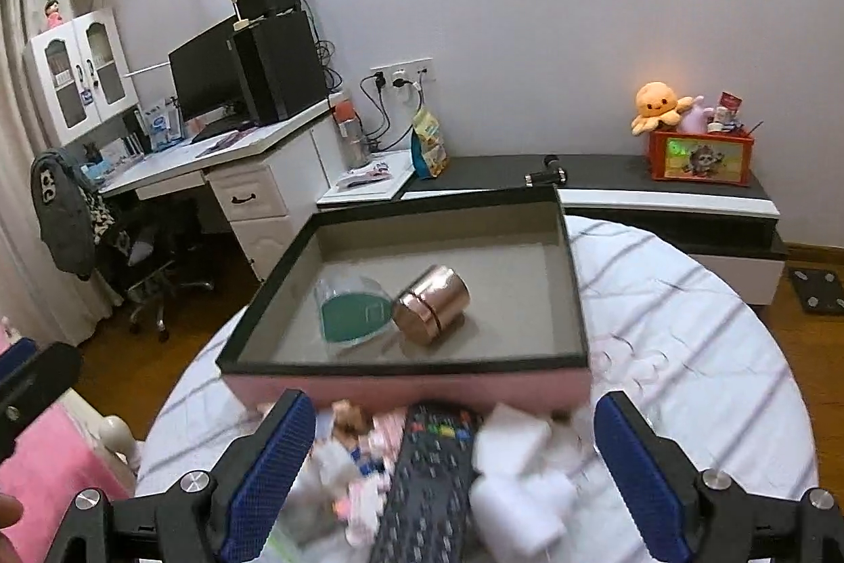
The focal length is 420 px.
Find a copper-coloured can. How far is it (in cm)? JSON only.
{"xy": [435, 297], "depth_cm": 33.3}
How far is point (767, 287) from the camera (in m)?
1.02
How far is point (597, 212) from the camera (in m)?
1.09
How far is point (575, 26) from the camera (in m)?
1.10
